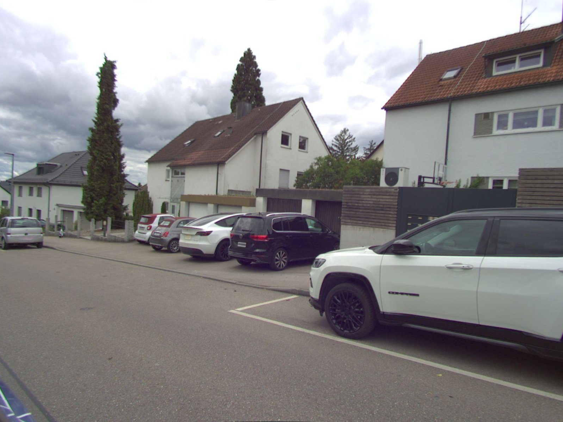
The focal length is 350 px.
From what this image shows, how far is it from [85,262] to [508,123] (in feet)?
66.2

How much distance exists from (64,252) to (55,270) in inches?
277

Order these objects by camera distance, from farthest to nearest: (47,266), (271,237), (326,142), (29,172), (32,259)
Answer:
(29,172)
(326,142)
(32,259)
(47,266)
(271,237)

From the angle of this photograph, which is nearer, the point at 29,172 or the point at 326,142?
the point at 326,142

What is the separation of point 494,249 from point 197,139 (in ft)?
96.5

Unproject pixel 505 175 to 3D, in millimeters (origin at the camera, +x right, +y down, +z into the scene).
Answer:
(9431, -1475, 15041)

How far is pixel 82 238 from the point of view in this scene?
907 inches

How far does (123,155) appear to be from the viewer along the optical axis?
26394mm

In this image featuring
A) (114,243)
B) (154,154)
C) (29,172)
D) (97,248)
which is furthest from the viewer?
(29,172)

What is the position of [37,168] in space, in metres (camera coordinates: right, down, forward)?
(-32.93, -5.53, 46.62)

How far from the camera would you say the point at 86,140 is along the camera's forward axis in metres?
25.9

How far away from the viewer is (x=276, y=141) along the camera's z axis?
80.9 ft

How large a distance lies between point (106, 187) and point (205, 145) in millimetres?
7935

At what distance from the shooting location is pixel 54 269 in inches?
410

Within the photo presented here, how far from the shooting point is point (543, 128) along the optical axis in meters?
14.1

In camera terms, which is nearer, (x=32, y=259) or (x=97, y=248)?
(x=32, y=259)

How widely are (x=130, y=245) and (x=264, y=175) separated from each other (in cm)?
990

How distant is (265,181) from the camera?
79.1 feet

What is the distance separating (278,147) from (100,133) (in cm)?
1309

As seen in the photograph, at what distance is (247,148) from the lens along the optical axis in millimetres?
24403

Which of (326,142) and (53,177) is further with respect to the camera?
(53,177)

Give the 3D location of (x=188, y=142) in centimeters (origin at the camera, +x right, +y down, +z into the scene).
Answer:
(-803, -573, 3022)

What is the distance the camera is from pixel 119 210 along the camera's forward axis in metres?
26.3
